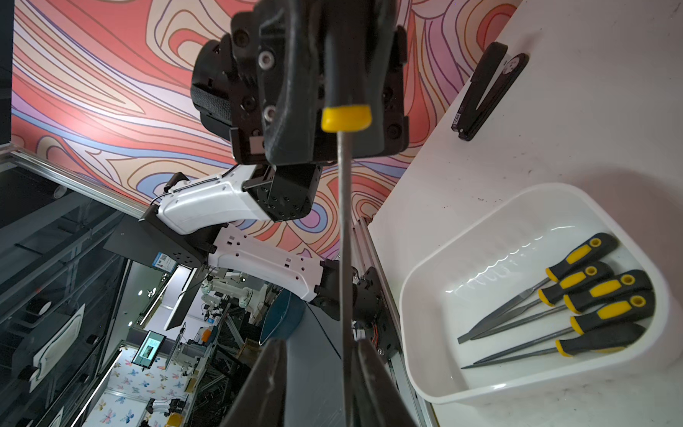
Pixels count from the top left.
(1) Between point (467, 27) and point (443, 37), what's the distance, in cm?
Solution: 5.9 centimeters
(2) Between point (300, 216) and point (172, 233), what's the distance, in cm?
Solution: 21.1 centimeters
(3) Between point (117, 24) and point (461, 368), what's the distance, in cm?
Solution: 88.4 centimeters
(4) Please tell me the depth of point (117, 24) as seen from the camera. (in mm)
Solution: 526 millimeters
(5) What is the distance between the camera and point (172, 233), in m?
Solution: 0.361 meters
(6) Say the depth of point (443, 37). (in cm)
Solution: 62.6 centimeters
